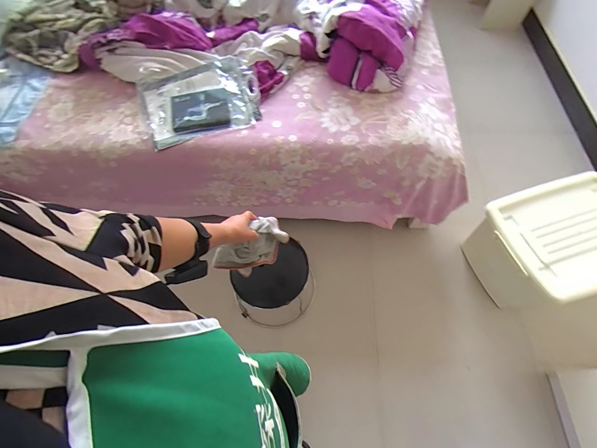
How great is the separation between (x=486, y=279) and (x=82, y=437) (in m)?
1.438

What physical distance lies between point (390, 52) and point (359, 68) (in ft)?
0.360

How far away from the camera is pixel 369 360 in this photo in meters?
1.202

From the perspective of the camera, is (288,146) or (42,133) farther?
(42,133)

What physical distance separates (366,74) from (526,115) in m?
1.293

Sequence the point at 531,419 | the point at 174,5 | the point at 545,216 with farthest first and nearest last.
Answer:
the point at 174,5 → the point at 545,216 → the point at 531,419

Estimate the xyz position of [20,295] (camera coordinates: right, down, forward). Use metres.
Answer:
(-0.147, 0.038, 0.158)

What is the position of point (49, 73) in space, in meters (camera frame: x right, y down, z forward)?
(-1.032, -0.624, 1.239)

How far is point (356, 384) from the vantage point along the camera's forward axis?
1178 millimetres

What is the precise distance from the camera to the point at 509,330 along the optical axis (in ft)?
3.910

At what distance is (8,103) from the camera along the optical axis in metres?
1.155

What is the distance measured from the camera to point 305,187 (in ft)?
3.736

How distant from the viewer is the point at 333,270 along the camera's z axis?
50.70 inches

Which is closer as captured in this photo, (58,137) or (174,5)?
(58,137)

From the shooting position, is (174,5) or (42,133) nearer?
(42,133)

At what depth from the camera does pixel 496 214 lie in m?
1.081

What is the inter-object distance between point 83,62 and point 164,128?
0.592m

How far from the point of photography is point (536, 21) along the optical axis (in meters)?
1.839

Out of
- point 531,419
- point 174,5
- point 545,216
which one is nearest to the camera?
point 531,419

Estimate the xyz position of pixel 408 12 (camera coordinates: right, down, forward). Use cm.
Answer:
(40.8, -78.6, 111.2)

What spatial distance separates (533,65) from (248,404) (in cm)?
245.5

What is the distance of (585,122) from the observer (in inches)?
62.95

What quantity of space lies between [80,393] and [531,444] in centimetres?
127.0
